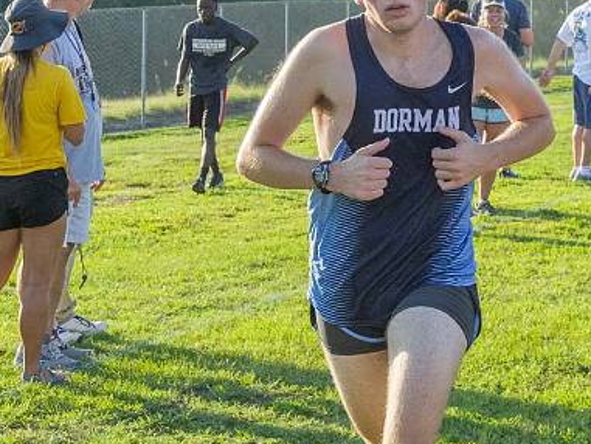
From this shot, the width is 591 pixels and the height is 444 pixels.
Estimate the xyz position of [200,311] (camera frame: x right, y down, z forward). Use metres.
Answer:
(-0.56, 0.53, 8.86)

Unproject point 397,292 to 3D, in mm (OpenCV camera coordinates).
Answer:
(285, 197, 4115)

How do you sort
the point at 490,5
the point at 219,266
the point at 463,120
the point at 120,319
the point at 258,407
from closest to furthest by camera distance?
1. the point at 463,120
2. the point at 258,407
3. the point at 120,319
4. the point at 219,266
5. the point at 490,5

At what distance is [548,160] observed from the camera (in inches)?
643

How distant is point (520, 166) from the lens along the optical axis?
15787mm

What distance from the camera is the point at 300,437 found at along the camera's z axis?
6.21 metres

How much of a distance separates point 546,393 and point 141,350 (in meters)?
2.25

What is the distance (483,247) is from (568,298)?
1.95 metres

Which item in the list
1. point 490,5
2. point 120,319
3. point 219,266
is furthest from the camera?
point 490,5

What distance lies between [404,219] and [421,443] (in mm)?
690

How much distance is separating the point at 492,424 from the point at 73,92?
245 centimetres

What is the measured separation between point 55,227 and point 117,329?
4.97 feet

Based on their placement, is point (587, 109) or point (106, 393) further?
point (587, 109)

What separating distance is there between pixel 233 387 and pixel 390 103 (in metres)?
3.19

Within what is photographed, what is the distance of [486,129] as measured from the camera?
40.6ft

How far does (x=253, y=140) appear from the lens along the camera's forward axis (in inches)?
170

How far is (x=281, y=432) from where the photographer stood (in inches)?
247

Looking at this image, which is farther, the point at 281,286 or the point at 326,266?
the point at 281,286

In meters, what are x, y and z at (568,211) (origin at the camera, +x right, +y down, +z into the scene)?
(2.31, -0.08, 12.42)

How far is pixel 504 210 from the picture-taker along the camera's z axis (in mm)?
12666

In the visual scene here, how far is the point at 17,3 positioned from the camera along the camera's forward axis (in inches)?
275

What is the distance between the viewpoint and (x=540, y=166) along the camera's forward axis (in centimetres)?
1580

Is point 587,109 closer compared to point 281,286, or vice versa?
point 281,286
